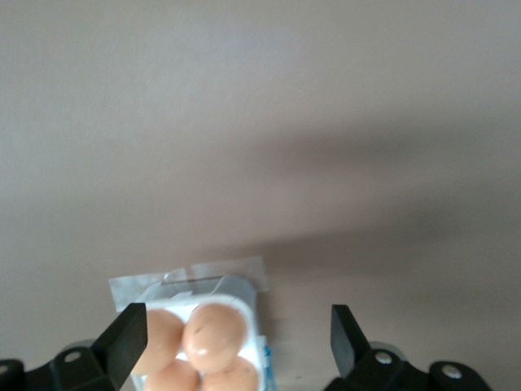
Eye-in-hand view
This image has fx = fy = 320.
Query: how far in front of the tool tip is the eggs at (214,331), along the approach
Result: 0.041 meters.
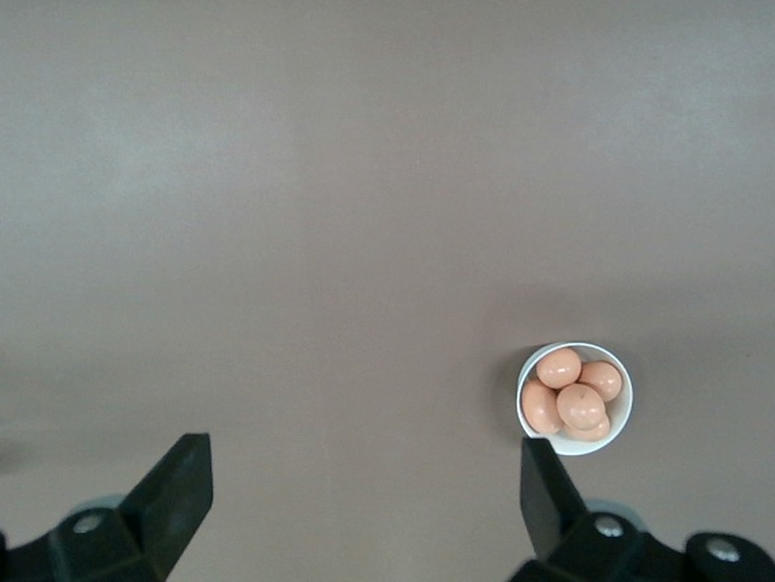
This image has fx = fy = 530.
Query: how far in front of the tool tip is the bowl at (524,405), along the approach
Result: 0.366 meters.
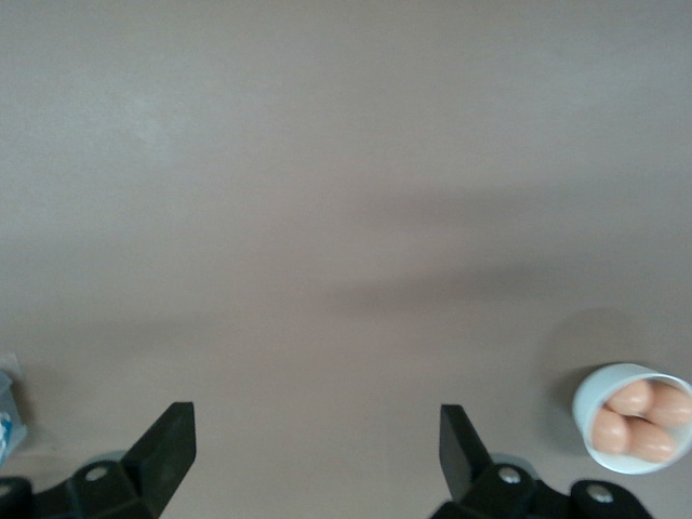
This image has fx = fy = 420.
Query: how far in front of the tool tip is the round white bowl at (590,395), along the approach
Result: 0.258 meters.
